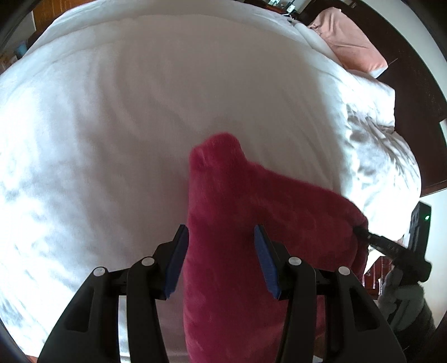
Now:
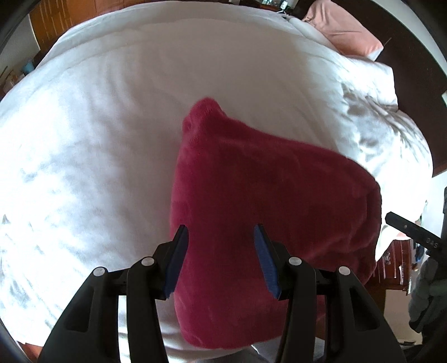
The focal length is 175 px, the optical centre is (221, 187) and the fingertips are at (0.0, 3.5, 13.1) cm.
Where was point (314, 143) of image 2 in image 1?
[320, 180]
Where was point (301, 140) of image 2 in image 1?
[309, 179]
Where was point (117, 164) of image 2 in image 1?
[110, 196]
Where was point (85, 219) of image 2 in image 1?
[78, 253]
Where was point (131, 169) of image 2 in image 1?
[128, 203]
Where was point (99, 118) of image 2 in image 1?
[86, 133]
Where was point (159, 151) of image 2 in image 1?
[160, 184]
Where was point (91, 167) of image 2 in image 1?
[80, 195]
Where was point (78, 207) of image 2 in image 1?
[69, 240]
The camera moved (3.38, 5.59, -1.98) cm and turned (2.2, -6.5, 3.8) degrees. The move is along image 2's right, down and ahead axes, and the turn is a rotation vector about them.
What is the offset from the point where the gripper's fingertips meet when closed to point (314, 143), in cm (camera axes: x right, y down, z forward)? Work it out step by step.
In image 1: (320, 180)
Lens distortion: large, but it mostly cancels out here
With the camera's turn undone = (320, 180) rotated by (-2.2, 6.5, -3.8) degrees = (347, 179)
Disparity in y = 179 - 143 = 36 px
Pixels from centre = 179 - 187 = -8 px
Depth = (focal length × move down - pixels from centre × move ahead) / disparity = (175 × 5.59 - (-8) × (-1.98)) / 36 = (978.25 - 15.84) / 36 = 962.41 / 36 = 26.7 cm
Right of the camera ≈ 16.5 cm
Down from the camera ≈ -7.8 cm
Offset = (right, down, depth) - fingertips = (16.5, -7.8, 26.7) - (0.0, 3.5, 13.1) = (16.5, -11.3, 13.6) cm
Is that point where the fingertips would close? no
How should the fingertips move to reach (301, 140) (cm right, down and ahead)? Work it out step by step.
In image 1: (309, 179)
Lens distortion: too large to triangulate
Depth ≈ 26.5 cm
Right of the camera ≈ 13.6 cm
Down from the camera ≈ -8.0 cm
Offset = (right, down, depth) - fingertips = (13.6, -8.0, 26.5) - (0.0, 3.5, 13.1) = (13.6, -11.5, 13.4) cm
Is that point where the fingertips would close? no
